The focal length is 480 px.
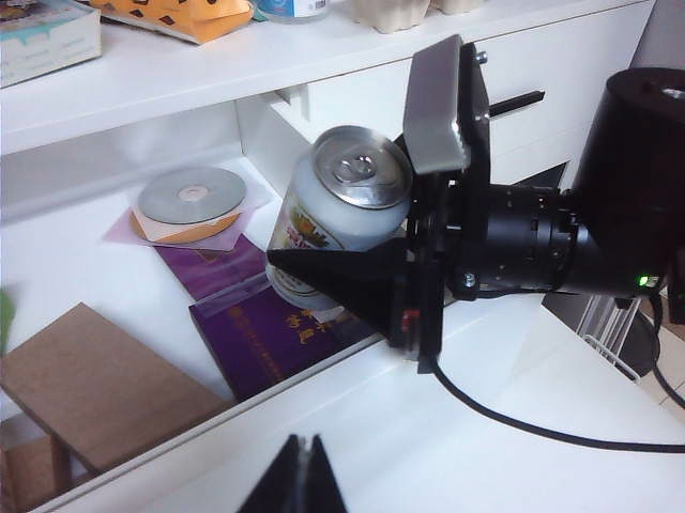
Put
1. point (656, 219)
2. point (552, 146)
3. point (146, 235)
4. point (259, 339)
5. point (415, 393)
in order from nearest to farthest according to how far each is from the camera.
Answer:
point (656, 219) → point (415, 393) → point (259, 339) → point (146, 235) → point (552, 146)

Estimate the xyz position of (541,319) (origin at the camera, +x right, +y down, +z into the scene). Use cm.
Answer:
(26.2, 8.5, 67.5)

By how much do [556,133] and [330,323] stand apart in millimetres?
604

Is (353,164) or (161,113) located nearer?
(353,164)

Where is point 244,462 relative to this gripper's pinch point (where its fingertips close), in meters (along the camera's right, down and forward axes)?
(-0.040, 0.057, 0.132)

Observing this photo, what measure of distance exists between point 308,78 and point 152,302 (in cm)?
26.8

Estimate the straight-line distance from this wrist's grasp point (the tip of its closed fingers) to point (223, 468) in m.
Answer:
0.147

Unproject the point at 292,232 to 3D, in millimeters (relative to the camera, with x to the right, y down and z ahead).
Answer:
(-33, -14, 275)

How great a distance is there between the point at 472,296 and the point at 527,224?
46 mm

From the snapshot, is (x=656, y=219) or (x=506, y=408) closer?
(x=656, y=219)

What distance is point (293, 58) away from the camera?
49.6cm

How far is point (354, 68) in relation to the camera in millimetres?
521

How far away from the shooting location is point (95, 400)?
345 mm

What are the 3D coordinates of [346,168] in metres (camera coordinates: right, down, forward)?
(-0.003, -0.047, 0.256)

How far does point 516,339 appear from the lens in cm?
34.6

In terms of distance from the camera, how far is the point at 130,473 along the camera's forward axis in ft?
0.691

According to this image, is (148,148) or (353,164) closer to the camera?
(353,164)

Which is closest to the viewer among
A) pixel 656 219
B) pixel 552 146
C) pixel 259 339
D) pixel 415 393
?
pixel 656 219

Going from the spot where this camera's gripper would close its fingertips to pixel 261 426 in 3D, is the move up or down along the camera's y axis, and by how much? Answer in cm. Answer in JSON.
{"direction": "down", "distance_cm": 4.2}

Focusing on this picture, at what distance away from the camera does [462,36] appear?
57.8 centimetres

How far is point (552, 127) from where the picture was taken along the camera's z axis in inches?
31.55

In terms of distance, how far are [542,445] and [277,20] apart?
0.564 metres

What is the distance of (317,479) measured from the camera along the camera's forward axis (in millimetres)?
83

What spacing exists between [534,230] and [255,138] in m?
0.412

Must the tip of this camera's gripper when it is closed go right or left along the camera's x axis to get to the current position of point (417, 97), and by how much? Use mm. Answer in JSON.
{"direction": "right", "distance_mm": 39}

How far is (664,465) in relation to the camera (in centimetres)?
52.3

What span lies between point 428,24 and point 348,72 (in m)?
0.135
